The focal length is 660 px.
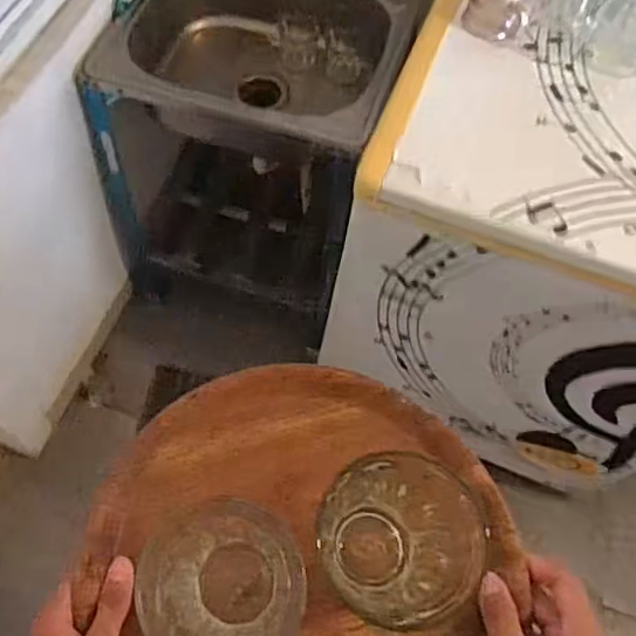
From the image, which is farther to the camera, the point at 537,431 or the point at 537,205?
the point at 537,431

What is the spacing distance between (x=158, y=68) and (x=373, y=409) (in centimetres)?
89.3

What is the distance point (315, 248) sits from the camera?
1.61 m

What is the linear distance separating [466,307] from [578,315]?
0.606 feet

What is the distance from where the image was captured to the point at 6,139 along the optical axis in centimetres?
98.0

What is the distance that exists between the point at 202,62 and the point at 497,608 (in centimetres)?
110.3

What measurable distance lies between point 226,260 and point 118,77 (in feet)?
2.18

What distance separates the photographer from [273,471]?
1.623 ft

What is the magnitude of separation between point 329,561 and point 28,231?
0.92 meters

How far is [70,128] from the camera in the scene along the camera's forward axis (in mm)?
1103

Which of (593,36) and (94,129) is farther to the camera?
(94,129)

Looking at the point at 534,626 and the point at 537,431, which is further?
the point at 537,431

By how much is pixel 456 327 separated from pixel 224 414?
0.80 m

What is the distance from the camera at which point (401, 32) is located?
3.630 feet

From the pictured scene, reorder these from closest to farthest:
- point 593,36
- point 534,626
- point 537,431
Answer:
point 534,626, point 593,36, point 537,431

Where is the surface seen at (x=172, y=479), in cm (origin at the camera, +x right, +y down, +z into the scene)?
(-10.7, 11.8, 47.9)

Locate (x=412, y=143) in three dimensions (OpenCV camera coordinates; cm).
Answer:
(12.0, -22.7, 87.5)

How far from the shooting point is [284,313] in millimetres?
1684

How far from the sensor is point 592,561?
1.50 metres

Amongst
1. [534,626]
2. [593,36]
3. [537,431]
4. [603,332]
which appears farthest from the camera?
[537,431]

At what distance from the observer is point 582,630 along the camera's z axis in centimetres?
41.6

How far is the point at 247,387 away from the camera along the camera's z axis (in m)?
0.50

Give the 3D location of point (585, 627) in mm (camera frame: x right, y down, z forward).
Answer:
(155, 182, 418)
